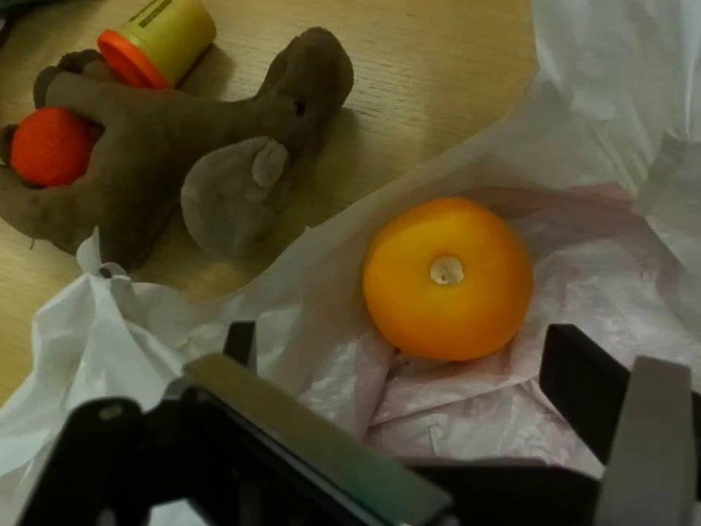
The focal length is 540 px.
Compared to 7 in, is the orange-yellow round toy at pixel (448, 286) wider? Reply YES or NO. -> NO
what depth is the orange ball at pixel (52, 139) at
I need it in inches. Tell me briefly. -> The range from the camera to the orange ball at pixel (52, 139) is 11.0 in.
